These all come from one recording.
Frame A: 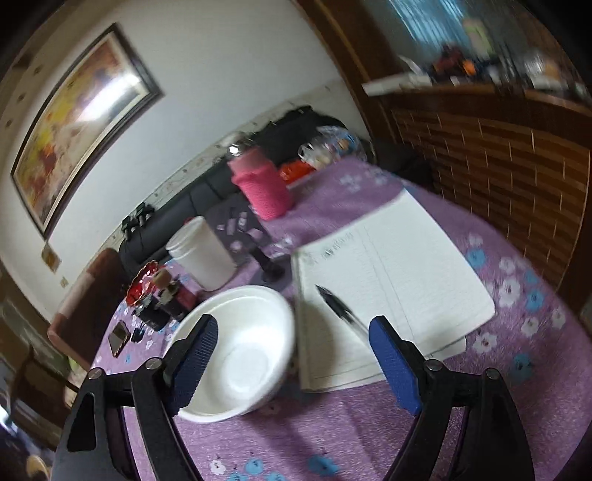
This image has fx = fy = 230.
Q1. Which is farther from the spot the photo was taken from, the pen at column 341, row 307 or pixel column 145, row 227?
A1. pixel column 145, row 227

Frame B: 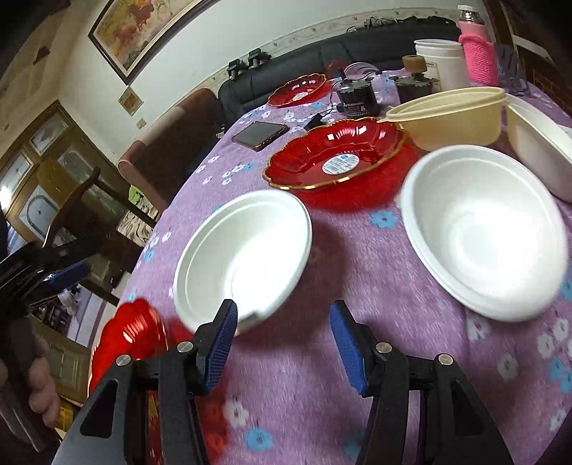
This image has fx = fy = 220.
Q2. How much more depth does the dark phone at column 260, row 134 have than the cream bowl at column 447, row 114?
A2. 11.4 inches

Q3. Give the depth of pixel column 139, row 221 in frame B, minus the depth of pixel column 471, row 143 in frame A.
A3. 47.1 inches

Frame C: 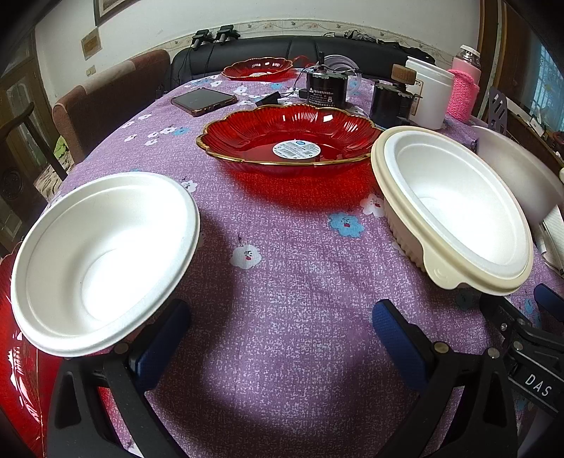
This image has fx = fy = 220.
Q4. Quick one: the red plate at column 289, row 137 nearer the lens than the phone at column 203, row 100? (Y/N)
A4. Y

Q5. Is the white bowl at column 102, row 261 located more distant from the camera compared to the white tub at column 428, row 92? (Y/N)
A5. N

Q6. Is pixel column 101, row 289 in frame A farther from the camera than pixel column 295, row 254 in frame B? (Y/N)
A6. Y

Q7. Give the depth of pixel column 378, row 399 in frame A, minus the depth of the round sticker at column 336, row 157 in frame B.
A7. -4.0 inches

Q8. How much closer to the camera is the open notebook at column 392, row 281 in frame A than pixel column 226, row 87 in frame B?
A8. 40.4 inches

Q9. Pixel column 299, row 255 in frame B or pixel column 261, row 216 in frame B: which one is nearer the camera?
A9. pixel column 299, row 255 in frame B

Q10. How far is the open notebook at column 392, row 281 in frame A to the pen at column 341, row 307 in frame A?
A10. 2.3 inches

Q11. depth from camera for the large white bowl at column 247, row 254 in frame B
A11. 8.2 inches

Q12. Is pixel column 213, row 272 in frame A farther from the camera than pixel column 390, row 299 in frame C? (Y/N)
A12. Y

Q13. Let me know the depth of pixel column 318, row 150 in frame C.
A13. 7.5 inches

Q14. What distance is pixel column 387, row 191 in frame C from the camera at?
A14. 4.0 inches

